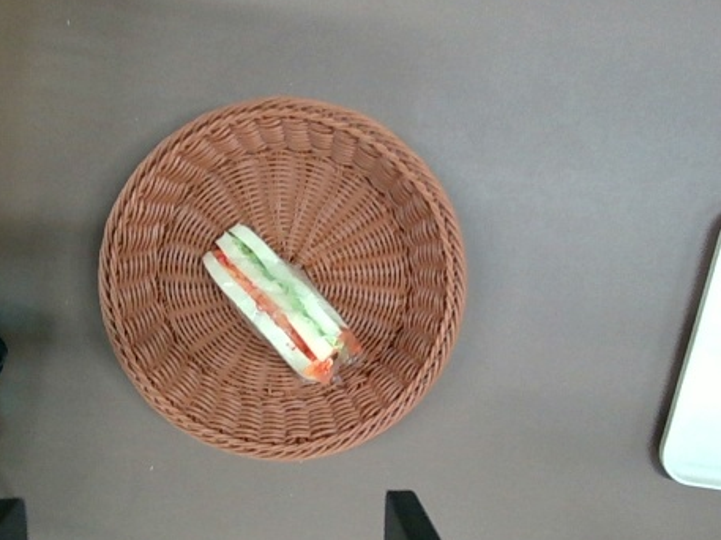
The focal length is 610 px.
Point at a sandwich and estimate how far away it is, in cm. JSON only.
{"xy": [280, 302], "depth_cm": 45.8}
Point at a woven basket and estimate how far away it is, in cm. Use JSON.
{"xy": [339, 196], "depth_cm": 51.9}
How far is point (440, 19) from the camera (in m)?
0.510
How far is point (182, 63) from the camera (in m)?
0.516
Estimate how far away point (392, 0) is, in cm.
50.8
